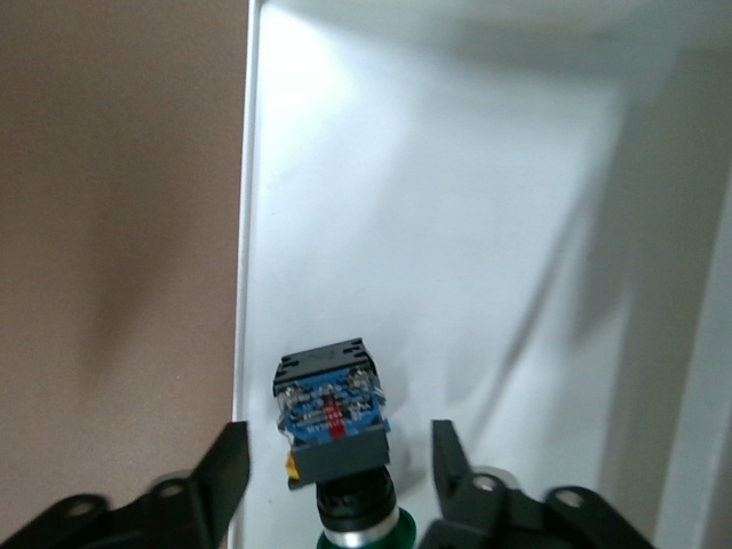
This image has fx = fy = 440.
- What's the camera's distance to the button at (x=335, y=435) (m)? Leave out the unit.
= 0.15
